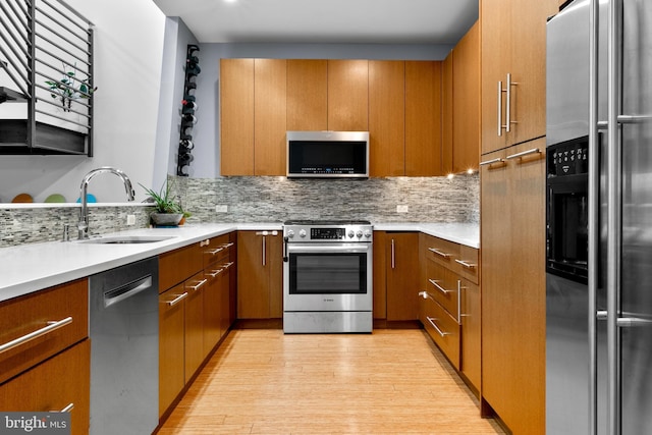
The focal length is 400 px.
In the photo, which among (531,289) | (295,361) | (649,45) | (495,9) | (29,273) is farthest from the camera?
(295,361)

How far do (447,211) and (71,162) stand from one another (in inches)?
136

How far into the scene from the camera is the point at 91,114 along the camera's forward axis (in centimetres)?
317

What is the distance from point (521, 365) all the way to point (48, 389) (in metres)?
1.65

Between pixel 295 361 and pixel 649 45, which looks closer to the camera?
pixel 649 45

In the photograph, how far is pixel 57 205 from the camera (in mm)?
2076

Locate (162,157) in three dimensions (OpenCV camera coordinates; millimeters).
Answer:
(-1418, -521, 3512)

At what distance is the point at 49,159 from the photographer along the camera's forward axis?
318 cm

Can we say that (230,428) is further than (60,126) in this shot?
No

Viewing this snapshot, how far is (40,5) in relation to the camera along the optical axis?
2.98 metres

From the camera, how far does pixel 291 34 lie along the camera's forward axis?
12.6 feet

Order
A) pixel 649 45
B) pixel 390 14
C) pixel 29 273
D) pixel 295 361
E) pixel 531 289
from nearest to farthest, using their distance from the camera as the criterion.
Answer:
pixel 649 45
pixel 29 273
pixel 531 289
pixel 295 361
pixel 390 14

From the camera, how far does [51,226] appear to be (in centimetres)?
206

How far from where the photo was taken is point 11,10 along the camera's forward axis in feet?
8.24

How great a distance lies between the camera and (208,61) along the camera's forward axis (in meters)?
4.06

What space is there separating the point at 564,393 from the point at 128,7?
156 inches

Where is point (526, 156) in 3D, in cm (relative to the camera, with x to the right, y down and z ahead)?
(80, -24, 162)

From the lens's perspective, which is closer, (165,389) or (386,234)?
(165,389)

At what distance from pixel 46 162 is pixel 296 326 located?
2.41 metres

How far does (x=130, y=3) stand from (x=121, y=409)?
3.26m

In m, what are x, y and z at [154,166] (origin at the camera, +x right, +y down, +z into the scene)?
(-1.47, -0.44, 3.46)

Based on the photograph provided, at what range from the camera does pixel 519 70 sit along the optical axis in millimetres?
1676

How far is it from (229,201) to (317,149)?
3.56ft
